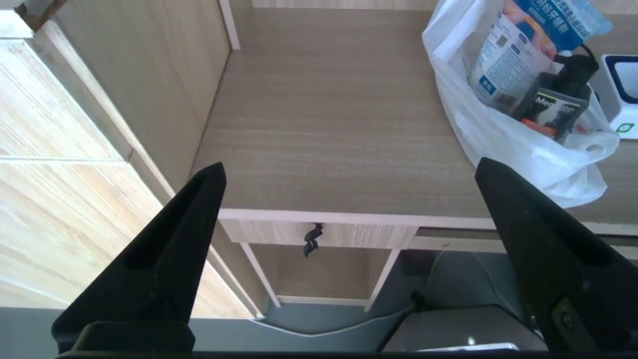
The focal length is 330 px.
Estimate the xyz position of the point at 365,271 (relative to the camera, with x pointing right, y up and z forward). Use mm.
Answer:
(131, -247, 935)

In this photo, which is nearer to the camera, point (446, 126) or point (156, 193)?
point (156, 193)

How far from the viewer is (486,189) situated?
0.396ft

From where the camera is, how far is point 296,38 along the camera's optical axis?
59.7cm

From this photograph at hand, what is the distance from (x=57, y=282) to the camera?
64.6cm

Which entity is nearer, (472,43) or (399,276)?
(472,43)

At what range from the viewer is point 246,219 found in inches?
16.06

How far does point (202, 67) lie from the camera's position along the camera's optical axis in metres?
0.455

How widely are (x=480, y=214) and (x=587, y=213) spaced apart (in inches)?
5.45

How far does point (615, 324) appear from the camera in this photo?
68mm

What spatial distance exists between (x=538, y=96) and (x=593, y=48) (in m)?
0.332

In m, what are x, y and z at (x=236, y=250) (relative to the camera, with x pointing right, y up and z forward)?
(-0.163, -0.129, 0.644)

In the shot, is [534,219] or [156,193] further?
[156,193]

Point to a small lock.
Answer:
(314, 237)

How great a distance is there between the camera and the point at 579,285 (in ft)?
0.252

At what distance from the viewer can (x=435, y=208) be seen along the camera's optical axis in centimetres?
40.0

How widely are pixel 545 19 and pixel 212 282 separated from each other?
0.670 metres

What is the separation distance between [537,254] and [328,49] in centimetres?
55.3
